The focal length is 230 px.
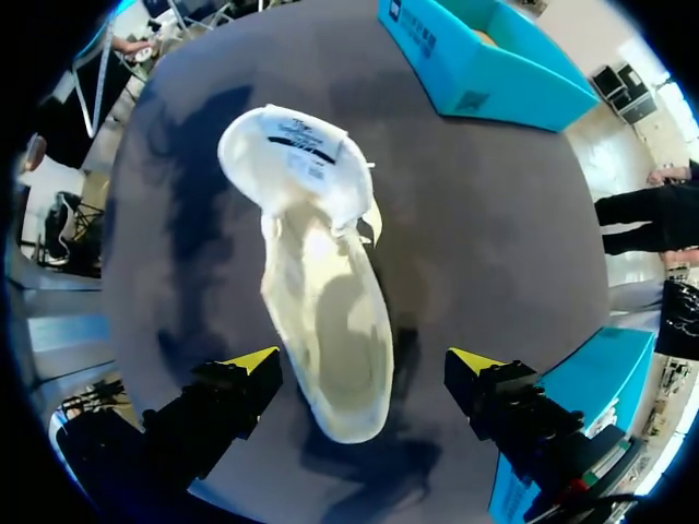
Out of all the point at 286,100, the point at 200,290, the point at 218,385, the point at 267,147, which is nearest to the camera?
the point at 218,385

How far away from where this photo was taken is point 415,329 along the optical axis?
0.789 feet

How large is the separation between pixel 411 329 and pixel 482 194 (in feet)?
0.621

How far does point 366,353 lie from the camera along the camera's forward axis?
233 millimetres

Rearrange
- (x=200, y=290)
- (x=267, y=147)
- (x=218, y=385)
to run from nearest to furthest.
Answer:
(x=218, y=385), (x=267, y=147), (x=200, y=290)

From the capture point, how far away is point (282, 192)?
132 mm

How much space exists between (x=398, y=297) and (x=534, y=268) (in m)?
0.202

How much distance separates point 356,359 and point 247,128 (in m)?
0.226

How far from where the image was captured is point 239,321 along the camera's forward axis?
0.228m

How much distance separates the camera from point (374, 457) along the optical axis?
0.739 ft

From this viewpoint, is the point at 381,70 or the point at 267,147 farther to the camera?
the point at 381,70

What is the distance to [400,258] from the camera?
0.802 feet

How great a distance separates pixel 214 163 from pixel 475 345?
410mm

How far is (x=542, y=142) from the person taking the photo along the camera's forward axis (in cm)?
27.4

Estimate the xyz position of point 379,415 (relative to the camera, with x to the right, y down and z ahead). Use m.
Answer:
(0.010, 0.099, 0.133)

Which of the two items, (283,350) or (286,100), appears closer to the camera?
(283,350)

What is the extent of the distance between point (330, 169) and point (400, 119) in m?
0.221

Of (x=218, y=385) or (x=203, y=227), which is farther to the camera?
(x=203, y=227)

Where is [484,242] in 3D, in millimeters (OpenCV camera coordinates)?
(145, -31, 252)

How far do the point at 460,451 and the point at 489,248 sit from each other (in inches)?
11.40

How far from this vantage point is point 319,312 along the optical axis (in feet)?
0.760

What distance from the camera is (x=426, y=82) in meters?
0.250

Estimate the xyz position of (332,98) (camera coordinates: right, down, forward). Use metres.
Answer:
(-0.045, -0.236, 0.254)
